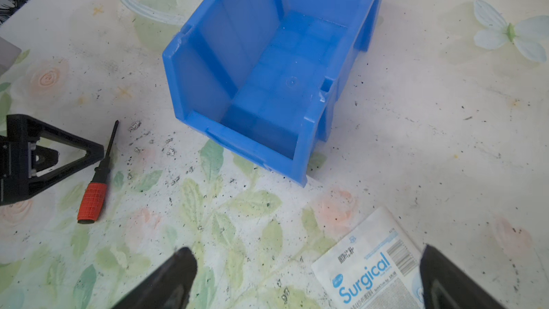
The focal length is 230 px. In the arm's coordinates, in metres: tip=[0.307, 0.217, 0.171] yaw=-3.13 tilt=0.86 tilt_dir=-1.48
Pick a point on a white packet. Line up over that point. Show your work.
White packet: pixel (366, 272)
Spot straight below the gripper: (320, 238)
Offset right in the image ≈ 0.045 m
Offset up in the image ≈ -0.029 m
Image right, in the arm's axes = (cos(yaw), sin(yaw)) = (cos(-3.13), sin(-3.13)) = (-1.000, -0.012)
Image up, in the arm's axes = (-sin(yaw), cos(yaw)) = (0.012, -1.000)
Move = offset right * image right + offset up * image up = 0.045 * (-1.000, -0.012) + (-0.029) * (0.012, -1.000) = (-0.045, 0.028) m
Target = tip + move = (0.307, 0.217) + (-0.045, 0.028) = (0.262, 0.245) m
Length of the move = sqrt((-0.045)^2 + 0.028^2) = 0.053 m
Lined up to begin with (within 0.02 m)? 0.053 >= 0.02, so no
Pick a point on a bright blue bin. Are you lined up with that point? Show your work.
Bright blue bin: pixel (259, 58)
Spot straight below the gripper: (320, 238)
Offset right in the image ≈ -0.080 m
Offset up in the image ≈ 0.221 m
Image right, in the arm's axes = (cos(yaw), sin(yaw)) = (cos(-3.13), sin(-3.13)) = (-1.000, -0.012)
Image up, in the arm's axes = (-sin(yaw), cos(yaw)) = (0.012, -1.000)
Move = offset right * image right + offset up * image up = -0.080 * (-1.000, -0.012) + 0.221 * (0.012, -1.000) = (0.083, -0.220) m
Target = tip + move = (0.307, 0.217) + (0.083, -0.220) = (0.390, -0.003) m
Length of the move = sqrt(0.083^2 + (-0.220)^2) = 0.235 m
Lined up (within 0.02 m)? 0.235 >= 0.02, so no
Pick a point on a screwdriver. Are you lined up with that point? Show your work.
Screwdriver: pixel (97, 189)
Spot straight below the gripper: (320, 238)
Offset right in the image ≈ -0.261 m
Offset up in the image ≈ 0.052 m
Image right, in the arm's axes = (cos(yaw), sin(yaw)) = (cos(-3.13), sin(-3.13)) = (-1.000, -0.012)
Image up, in the arm's axes = (-sin(yaw), cos(yaw)) = (0.012, -1.000)
Move = offset right * image right + offset up * image up = -0.261 * (-1.000, -0.012) + 0.052 * (0.012, -1.000) = (0.262, -0.049) m
Target = tip + move = (0.307, 0.217) + (0.262, -0.049) = (0.569, 0.168) m
Length of the move = sqrt(0.262^2 + (-0.049)^2) = 0.267 m
Lined up (within 0.02 m)? 0.267 >= 0.02, so no
